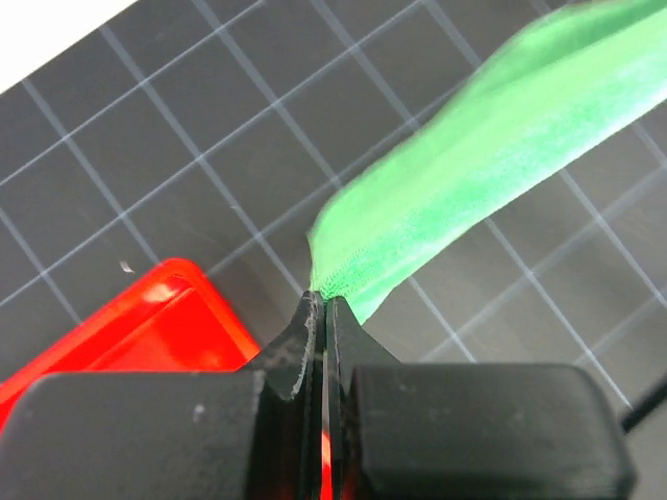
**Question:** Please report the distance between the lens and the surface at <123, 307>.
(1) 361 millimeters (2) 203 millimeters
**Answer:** 1

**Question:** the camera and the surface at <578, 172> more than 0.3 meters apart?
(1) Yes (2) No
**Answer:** 1

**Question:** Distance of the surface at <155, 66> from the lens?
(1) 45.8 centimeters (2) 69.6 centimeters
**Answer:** 1

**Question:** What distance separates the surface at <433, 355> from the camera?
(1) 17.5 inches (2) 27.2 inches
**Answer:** 1

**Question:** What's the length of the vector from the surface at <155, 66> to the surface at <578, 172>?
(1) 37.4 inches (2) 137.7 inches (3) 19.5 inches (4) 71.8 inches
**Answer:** 3

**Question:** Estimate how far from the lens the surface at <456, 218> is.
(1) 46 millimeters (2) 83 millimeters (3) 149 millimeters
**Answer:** 3

